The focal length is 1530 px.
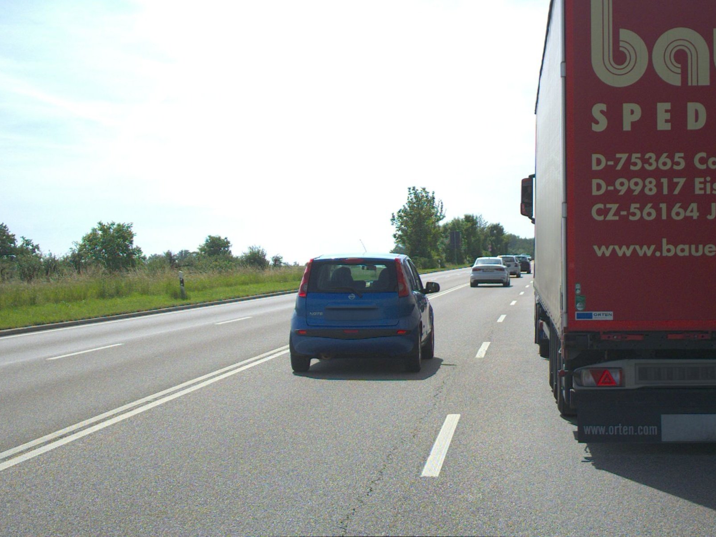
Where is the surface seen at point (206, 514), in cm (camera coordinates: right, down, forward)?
(-89, 144, 907)

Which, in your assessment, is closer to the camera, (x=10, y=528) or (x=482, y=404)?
(x=10, y=528)

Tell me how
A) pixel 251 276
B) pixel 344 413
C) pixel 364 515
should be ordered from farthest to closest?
pixel 251 276 → pixel 344 413 → pixel 364 515

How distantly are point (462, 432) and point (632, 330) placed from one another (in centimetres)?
275

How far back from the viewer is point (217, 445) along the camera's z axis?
40.7 ft

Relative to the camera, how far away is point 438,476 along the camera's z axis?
10629 mm

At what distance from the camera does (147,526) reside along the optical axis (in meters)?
8.71

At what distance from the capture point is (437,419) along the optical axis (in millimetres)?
14284

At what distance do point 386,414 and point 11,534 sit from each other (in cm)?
665

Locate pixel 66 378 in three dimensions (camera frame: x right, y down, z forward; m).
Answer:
(-3.67, 1.38, 19.39)

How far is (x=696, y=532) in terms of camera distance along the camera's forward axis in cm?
847

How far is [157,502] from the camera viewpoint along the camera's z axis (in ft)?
31.2

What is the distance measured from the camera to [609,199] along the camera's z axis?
11012mm

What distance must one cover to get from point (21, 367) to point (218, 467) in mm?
11108

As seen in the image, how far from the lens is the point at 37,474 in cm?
1091

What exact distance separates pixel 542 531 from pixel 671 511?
0.95 meters

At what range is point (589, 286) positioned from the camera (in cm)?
1090

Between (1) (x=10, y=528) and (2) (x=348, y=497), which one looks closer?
(1) (x=10, y=528)

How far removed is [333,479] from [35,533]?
2.51 m

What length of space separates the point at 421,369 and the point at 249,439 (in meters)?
5.86

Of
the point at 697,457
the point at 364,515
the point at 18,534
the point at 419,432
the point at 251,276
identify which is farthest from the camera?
the point at 251,276

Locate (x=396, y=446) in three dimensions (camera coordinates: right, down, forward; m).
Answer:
(0.30, 1.41, 12.22)
